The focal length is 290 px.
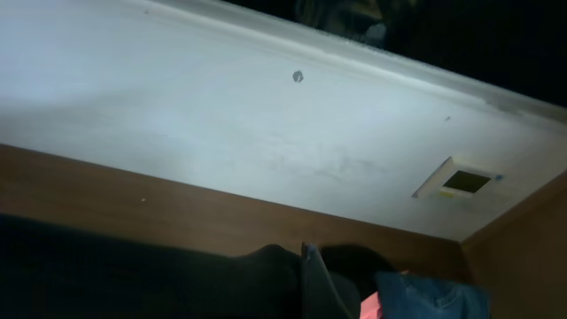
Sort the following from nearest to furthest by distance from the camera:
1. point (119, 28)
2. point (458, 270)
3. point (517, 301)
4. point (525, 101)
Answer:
point (119, 28) < point (525, 101) < point (517, 301) < point (458, 270)

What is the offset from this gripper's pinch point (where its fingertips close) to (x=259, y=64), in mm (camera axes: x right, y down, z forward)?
(-34, -184, 358)

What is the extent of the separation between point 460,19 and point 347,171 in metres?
0.327

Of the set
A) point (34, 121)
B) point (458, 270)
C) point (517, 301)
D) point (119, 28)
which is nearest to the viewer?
point (119, 28)

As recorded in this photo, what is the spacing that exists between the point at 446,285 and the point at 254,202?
42.8cm

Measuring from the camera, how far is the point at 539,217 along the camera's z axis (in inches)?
23.83

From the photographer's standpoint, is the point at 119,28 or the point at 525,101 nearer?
the point at 119,28

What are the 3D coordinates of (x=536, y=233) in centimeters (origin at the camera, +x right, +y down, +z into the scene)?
(54.2, 15.9, 60.4)

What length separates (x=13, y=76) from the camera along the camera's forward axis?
0.493 m

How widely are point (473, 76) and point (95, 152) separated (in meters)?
0.758

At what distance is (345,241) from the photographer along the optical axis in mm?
674

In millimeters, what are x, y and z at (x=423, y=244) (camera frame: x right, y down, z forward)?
(364, 219, 733)

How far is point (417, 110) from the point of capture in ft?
1.622

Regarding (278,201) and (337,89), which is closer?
(337,89)

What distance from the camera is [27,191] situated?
0.554 metres

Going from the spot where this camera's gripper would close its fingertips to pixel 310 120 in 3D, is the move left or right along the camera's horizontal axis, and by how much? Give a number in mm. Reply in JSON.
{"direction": "right", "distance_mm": 54}

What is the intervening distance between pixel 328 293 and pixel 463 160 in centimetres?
61.6

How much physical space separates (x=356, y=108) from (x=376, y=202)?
0.274 meters

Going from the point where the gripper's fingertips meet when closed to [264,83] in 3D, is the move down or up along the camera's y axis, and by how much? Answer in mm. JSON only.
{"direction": "up", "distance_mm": 159}

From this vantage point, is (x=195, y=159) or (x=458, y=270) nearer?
(x=195, y=159)

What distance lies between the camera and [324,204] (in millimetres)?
691

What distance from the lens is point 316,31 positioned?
1.469 feet

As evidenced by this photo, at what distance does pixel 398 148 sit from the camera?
556 mm

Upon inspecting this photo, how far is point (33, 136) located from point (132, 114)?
0.243 m

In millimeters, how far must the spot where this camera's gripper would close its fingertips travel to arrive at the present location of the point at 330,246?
589

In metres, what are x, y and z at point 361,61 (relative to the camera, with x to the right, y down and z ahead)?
(0.126, -0.152, 0.448)

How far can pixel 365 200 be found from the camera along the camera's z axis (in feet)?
2.202
